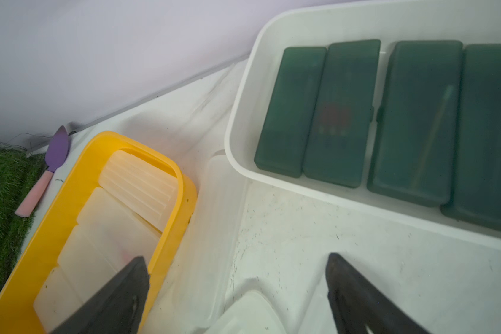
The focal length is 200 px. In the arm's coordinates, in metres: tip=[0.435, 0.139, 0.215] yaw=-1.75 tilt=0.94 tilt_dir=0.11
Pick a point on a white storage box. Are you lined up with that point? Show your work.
White storage box: at (239, 125)
Spot straight below the gripper: (289, 254)
Error right in the picture ≈ -0.045 m
Error up in the picture ≈ 0.155 m
Picture right, in the arm's axes = (cos(yaw), sin(yaw)) = (cos(-1.75), sin(-1.75)) = (-0.178, -0.984)
Picture up, in the arm's axes = (-sin(yaw), cos(yaw)) = (0.984, -0.178)
Move = error right × picture right + error up × picture up = -0.045 × (-0.178, -0.984) + 0.155 × (0.984, -0.178) = (0.161, 0.017) m
Goal = tip + move = (0.435, 0.139) + (0.161, 0.017) = (0.596, 0.156) m
Length of the move = √(0.161² + 0.017²) = 0.162 m
Lined up (within 0.02 m)? 0.162 ≥ 0.02, so no
